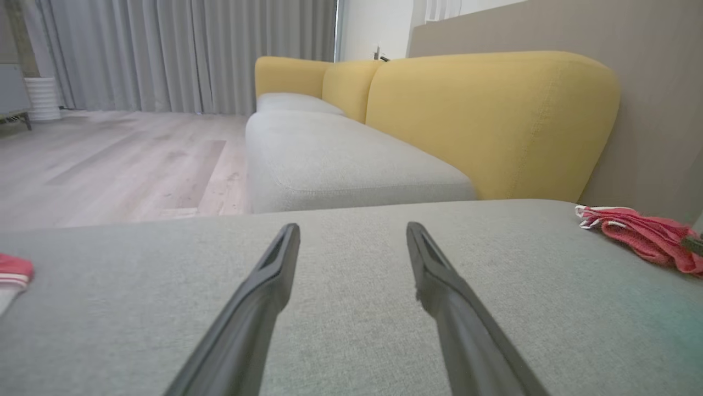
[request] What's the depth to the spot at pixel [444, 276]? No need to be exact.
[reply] 8 centimetres.
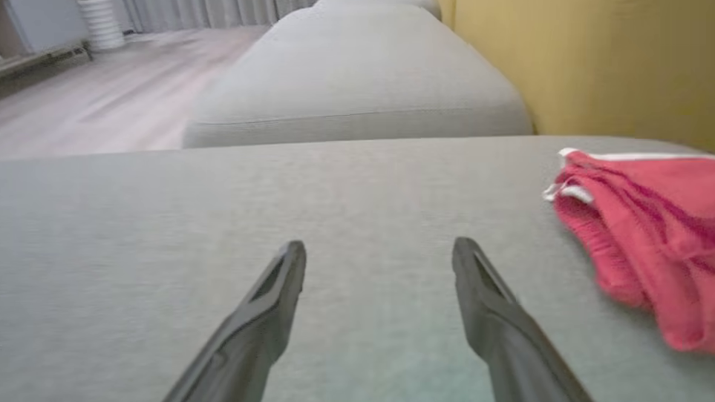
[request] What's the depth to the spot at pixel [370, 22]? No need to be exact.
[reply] 100 centimetres.
